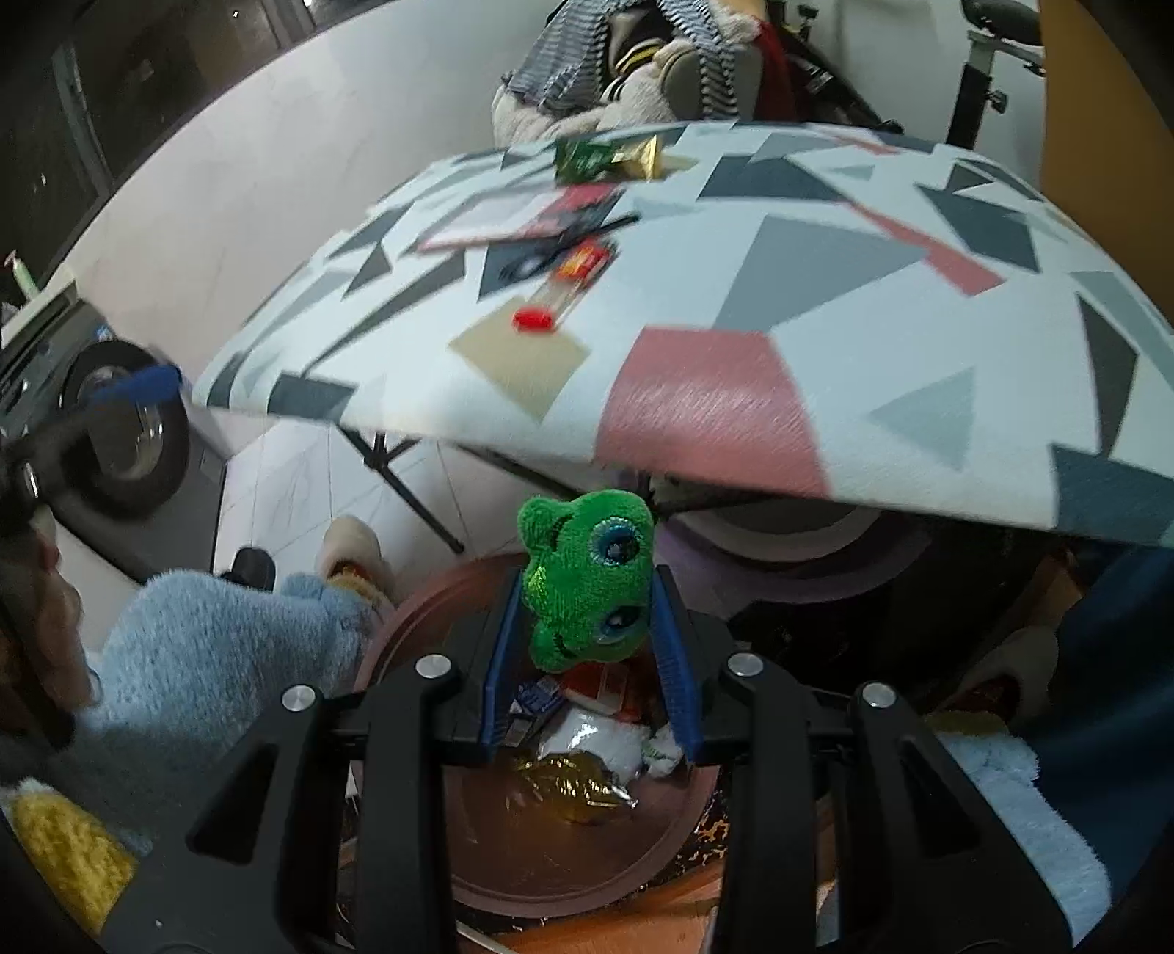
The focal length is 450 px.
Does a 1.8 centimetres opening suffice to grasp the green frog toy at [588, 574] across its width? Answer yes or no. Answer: no
